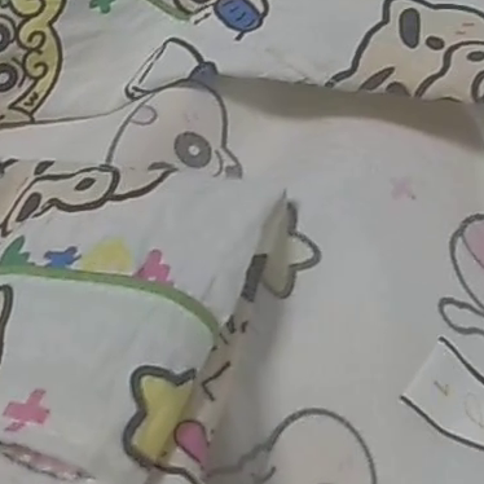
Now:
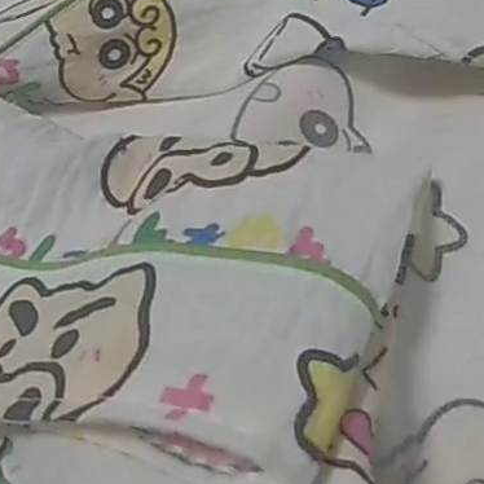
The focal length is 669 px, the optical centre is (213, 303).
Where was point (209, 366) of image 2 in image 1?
[48, 382]
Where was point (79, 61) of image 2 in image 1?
out of view
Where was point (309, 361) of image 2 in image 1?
[142, 377]
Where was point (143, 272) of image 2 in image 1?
[2, 294]
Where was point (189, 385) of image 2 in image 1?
[29, 399]
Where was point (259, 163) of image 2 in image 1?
[119, 188]
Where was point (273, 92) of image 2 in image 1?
[150, 115]
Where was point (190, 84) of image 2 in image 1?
[75, 106]
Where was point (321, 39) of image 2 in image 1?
[196, 63]
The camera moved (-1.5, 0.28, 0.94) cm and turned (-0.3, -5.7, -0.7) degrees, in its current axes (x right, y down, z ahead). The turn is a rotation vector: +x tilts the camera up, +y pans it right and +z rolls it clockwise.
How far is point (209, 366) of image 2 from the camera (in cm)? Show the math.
Match in image 1: (48, 382)
Lens distortion: small
Corrected for the turn = (48, 382) rotated by (0.3, 5.7, 0.7) degrees = (116, 375)
Shift in x = 116 - 209 = -93 px
Pixels from centre = 116 - 213 = -97 px
Depth = (focal length · move right - pixels from centre · move ahead) / shift = (669 · (-1.5) - (-97) · 0.94) / (-93) = (-1003.5 - (-91.18)) / (-93) = -912.32 / (-93) = 9.8 cm
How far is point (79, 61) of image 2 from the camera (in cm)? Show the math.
Match in image 1: out of view, so can't triangulate
Depth by eye ≈ 18.7 cm
